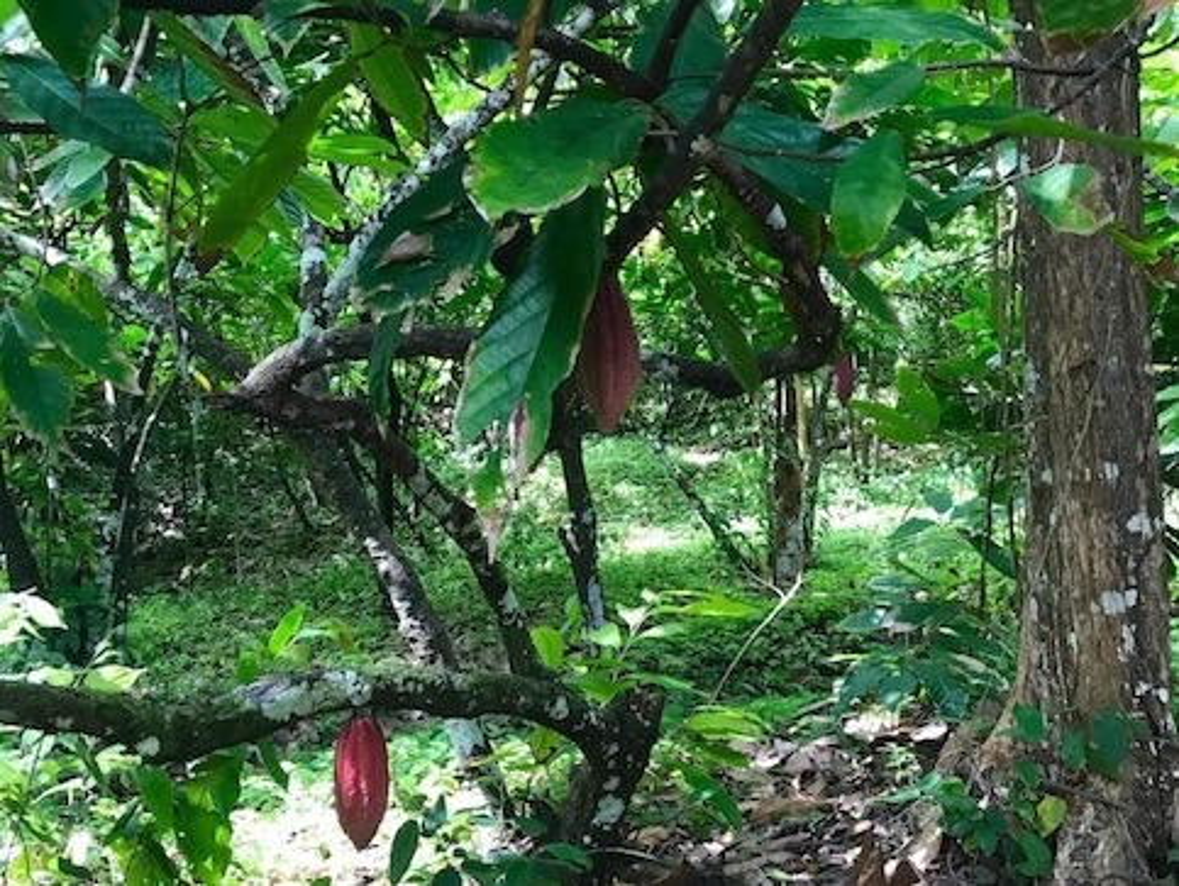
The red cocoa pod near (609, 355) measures 6 cm across.
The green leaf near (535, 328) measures 9 cm across.
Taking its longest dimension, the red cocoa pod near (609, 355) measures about 17 cm.
